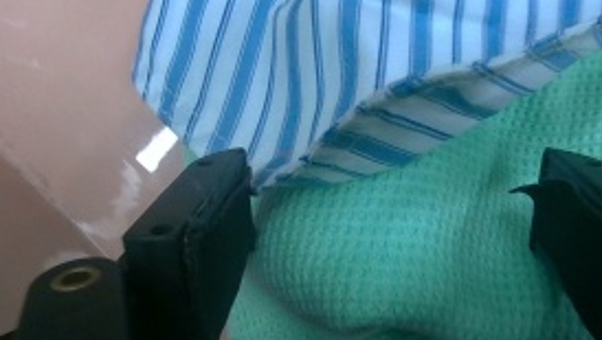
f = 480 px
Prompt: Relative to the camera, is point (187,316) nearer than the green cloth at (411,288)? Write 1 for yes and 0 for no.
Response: 1

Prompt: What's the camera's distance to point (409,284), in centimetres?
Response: 9.8cm

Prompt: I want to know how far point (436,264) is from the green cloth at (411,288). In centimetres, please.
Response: 0.8cm

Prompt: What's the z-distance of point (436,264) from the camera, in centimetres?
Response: 10.0cm

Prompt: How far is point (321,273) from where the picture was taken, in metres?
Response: 0.099m

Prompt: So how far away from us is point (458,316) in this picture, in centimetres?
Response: 10.0cm

